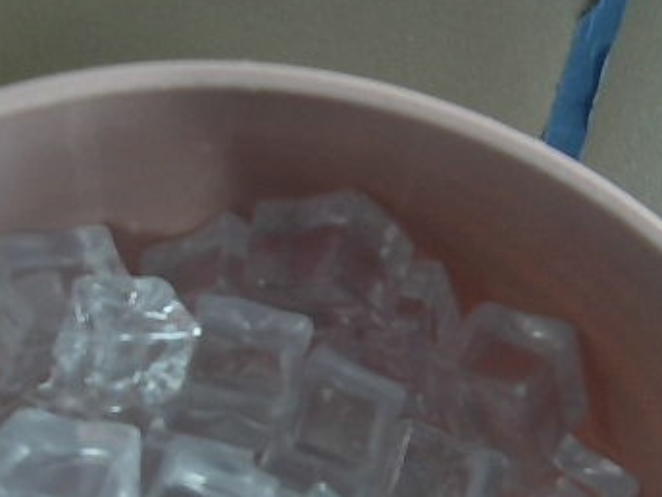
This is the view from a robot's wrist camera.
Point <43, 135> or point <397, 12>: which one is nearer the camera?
point <43, 135>
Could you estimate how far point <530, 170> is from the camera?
123 millimetres
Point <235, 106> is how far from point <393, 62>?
101 millimetres
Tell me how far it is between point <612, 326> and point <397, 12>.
101 millimetres
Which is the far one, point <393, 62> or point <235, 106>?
point <393, 62>
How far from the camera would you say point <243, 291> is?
166 millimetres
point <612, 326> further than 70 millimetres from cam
yes
